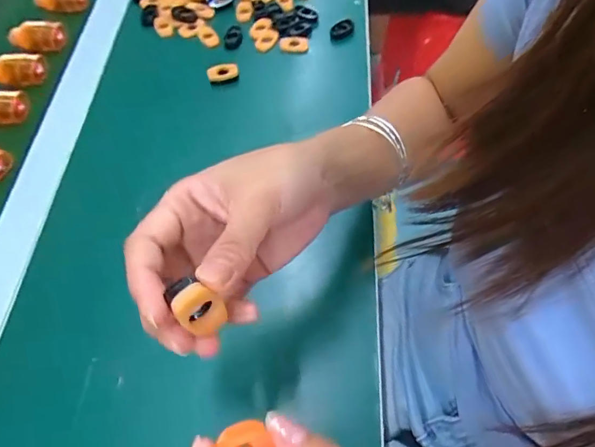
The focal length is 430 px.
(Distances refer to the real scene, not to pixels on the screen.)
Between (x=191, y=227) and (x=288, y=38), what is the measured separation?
36.7 centimetres

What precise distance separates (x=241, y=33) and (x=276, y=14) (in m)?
0.058

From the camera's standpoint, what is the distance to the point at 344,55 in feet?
1.780

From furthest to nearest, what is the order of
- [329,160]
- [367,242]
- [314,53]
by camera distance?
[314,53] > [367,242] > [329,160]

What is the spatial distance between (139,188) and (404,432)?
39.1 cm

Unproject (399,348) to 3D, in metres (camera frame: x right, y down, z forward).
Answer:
(0.104, 0.126, 0.418)

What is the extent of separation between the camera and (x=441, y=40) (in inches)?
41.93

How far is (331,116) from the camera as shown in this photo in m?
0.617

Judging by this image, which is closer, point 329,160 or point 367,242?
point 329,160

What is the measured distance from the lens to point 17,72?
49.9 cm

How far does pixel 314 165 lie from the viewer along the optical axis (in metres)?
0.247

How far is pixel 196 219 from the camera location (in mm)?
220

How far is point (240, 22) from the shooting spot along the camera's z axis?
1.771 feet

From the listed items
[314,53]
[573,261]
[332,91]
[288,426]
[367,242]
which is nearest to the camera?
[288,426]

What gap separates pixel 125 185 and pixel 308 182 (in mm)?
317

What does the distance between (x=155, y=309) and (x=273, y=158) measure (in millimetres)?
103

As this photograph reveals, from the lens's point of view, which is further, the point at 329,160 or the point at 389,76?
the point at 389,76

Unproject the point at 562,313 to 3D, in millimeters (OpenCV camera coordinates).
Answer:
(126, 43, 193)

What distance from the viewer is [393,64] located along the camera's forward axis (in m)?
1.041

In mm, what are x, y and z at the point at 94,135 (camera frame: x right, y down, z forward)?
(-204, -88, 458)

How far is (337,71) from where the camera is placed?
558 mm

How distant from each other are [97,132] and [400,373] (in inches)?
15.45

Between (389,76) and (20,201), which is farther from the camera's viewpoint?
(389,76)
